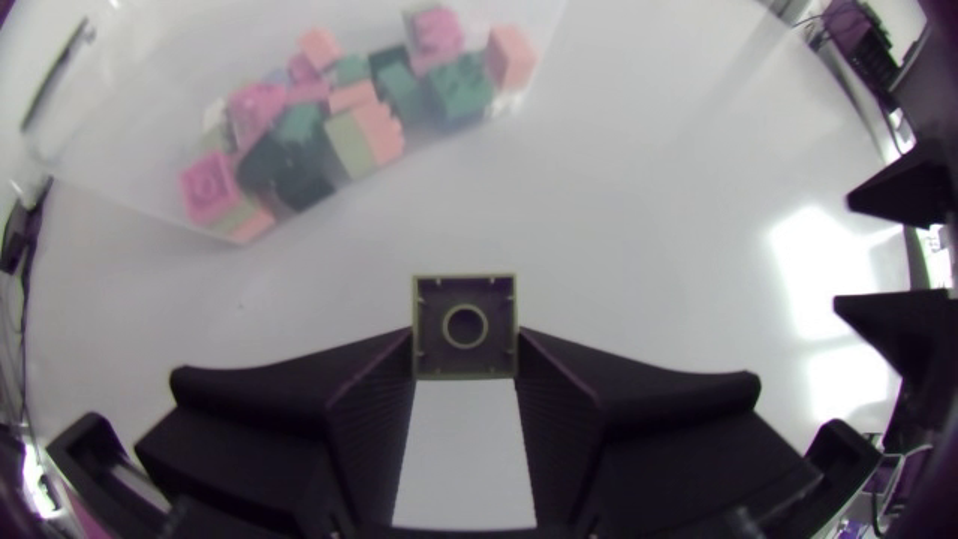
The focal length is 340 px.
Would the brick make it through a 5.8 cm-wide passage? Write 1 for yes and 0 for no.
1
If I'm looking through this camera, how far away is the brick (cm)?
10.2 cm
